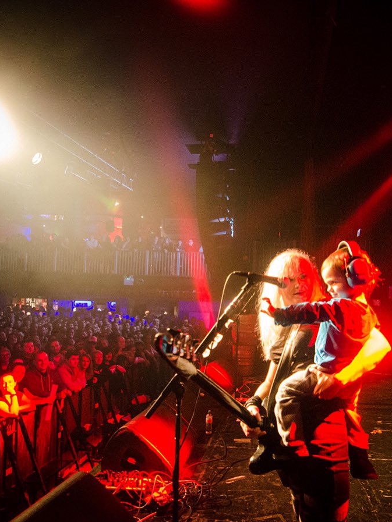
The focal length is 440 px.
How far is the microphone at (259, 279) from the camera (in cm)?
209.2
